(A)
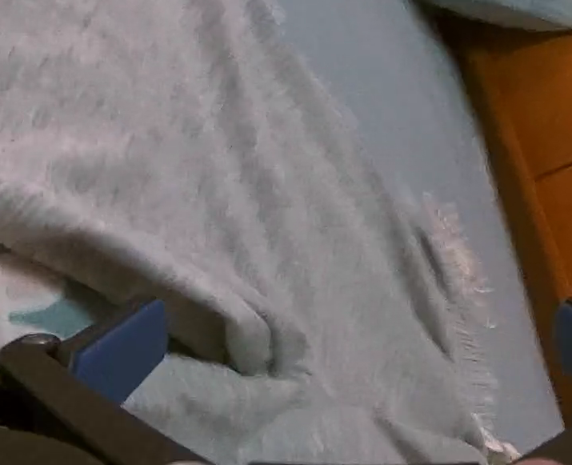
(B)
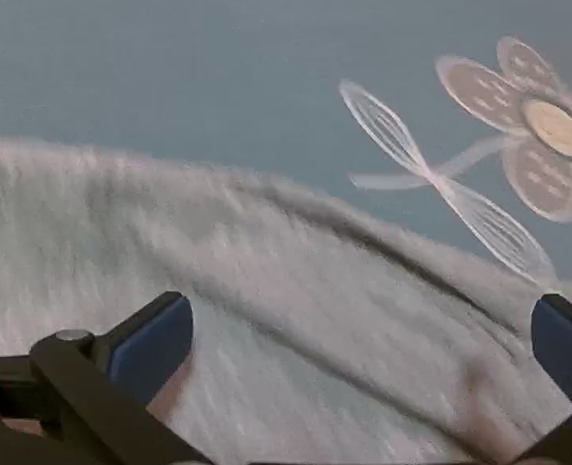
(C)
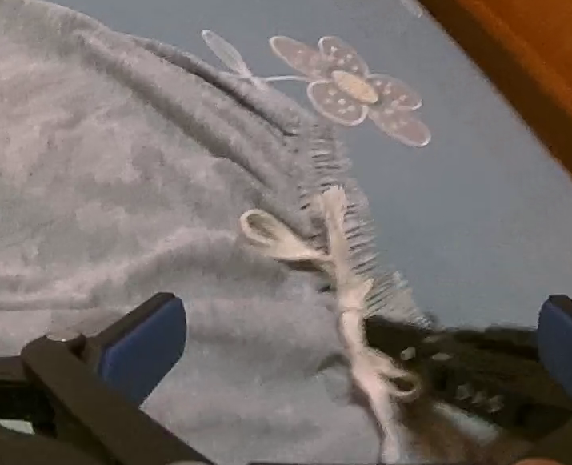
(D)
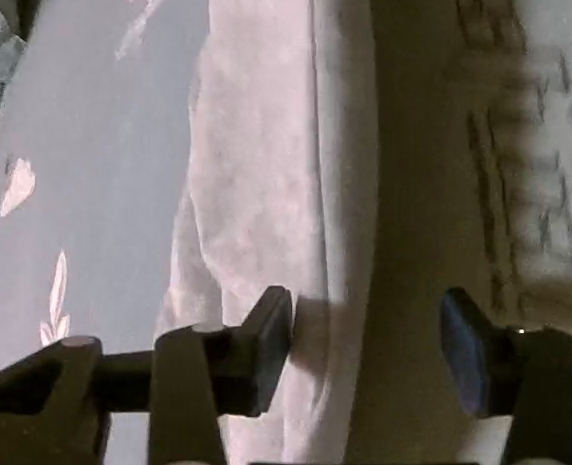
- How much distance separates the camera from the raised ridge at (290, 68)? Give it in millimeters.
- about 165 mm
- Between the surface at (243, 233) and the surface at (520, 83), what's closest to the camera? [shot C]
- the surface at (243, 233)
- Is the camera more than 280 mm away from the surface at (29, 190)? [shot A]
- no
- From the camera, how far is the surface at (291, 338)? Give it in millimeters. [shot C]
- about 267 mm
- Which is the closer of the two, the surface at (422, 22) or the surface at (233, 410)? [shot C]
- the surface at (233, 410)
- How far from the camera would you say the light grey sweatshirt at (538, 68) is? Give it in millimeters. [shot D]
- about 175 mm
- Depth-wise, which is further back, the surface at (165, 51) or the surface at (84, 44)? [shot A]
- the surface at (165, 51)
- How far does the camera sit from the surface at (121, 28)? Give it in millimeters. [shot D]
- about 520 mm
